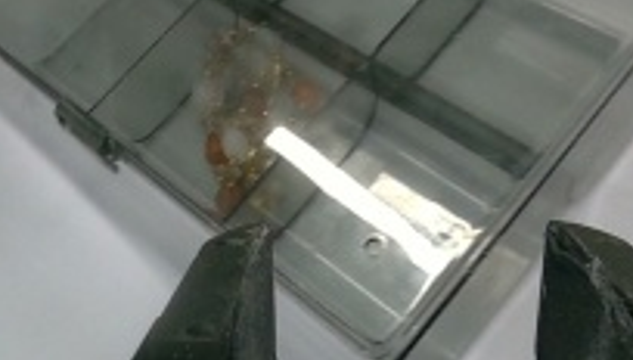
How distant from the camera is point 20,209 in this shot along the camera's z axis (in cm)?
22.4

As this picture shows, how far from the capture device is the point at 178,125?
0.218 meters

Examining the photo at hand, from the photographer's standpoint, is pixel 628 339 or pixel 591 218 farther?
pixel 591 218

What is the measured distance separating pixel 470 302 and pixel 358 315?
0.039 m

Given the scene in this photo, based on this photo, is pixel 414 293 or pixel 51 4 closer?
pixel 414 293

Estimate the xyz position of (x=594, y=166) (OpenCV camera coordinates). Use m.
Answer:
(0.071, -0.004, 0.169)

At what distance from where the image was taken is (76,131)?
6.71 inches

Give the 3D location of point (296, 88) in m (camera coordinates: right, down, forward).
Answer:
(-0.006, -0.026, 0.202)

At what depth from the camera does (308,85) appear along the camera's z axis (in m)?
0.202

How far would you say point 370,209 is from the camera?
186 millimetres

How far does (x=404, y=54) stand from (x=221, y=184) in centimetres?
6.3

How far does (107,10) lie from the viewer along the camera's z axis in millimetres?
253

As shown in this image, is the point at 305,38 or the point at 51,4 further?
the point at 51,4

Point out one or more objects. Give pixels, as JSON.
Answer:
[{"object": "box", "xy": [352, 41]}]

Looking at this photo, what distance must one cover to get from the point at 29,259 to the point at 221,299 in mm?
156

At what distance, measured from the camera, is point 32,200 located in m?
0.224

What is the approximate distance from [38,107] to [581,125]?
18.6cm

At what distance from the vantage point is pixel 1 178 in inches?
9.13
